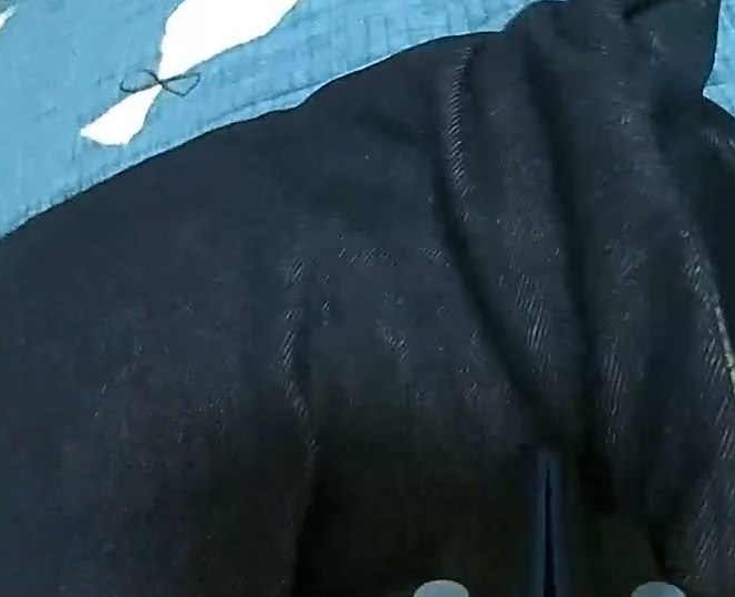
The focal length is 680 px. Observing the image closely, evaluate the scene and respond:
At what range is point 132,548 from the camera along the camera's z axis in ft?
0.564

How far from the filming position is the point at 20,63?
1.084 ft

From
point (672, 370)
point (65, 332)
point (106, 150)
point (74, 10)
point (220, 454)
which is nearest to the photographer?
point (672, 370)

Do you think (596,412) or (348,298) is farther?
(348,298)

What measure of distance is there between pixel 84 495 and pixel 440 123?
0.482ft

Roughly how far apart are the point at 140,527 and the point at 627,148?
0.158 metres

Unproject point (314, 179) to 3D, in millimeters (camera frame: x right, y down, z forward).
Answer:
(-16, -33, 194)

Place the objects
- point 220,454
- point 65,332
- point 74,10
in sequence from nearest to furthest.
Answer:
point 220,454 < point 65,332 < point 74,10

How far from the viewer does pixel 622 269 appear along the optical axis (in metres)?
0.138

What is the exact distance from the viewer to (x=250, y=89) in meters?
0.249

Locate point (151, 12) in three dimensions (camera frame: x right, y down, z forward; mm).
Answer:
(-111, -133, 299)

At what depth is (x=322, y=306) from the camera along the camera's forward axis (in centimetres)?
17.5

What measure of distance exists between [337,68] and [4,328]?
15.3 centimetres

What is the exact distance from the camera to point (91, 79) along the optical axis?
0.961 ft

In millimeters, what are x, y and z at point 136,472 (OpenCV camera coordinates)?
(-66, 47, 179)

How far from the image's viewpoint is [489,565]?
0.294ft

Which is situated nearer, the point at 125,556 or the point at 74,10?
the point at 125,556

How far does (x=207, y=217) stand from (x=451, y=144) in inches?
3.05

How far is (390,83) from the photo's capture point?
0.199 m

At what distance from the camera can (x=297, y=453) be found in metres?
0.163

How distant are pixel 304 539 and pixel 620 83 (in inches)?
5.29

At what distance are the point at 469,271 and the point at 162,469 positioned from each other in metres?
0.097
